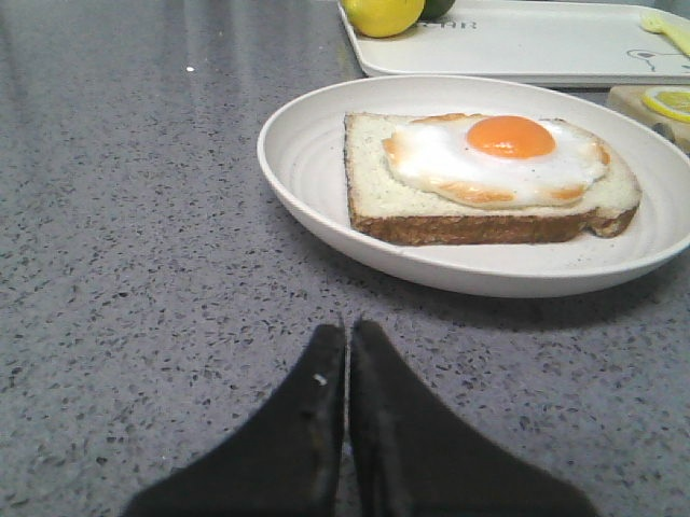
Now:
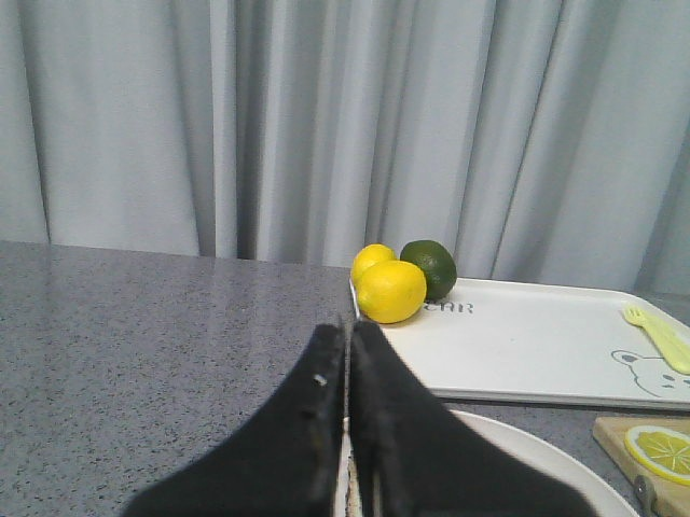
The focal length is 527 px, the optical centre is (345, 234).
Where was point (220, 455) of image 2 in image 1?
on the gripper
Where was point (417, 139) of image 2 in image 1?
out of view
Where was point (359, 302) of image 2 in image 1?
[349, 10]
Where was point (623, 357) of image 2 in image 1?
[640, 54]
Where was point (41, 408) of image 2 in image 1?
[1, 105]
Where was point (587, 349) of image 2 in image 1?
[601, 50]
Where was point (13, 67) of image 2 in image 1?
out of view
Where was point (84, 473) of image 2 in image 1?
[55, 148]
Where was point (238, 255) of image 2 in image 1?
out of view
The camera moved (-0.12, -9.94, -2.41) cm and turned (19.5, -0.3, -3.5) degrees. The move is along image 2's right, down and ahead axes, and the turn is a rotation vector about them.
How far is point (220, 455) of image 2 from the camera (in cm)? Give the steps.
In image 1: it moves with the camera, so can't triangulate
Depth ≈ 6.6 cm
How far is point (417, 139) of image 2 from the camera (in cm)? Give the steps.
In image 1: out of view, so can't triangulate
Depth ≈ 70.9 cm
